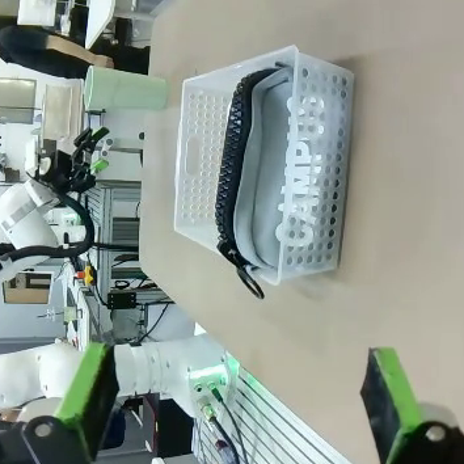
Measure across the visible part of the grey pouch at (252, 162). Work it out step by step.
True span ~ 20.2 cm
Edge pixels: (243, 282), (259, 71)
Apparent span = sqrt((259 - 243)**2 + (282 - 71)**2) = 212 px
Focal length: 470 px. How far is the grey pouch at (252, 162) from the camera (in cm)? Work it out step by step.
Depth = focal length * true span / apparent span = 470 * 20.2 / 212 = 44.8 cm
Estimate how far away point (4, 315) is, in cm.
475.5
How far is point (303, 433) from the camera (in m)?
0.736
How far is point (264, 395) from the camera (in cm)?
84.5
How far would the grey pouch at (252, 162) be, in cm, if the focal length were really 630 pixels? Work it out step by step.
Depth = focal length * true span / apparent span = 630 * 20.2 / 212 = 60.0 cm
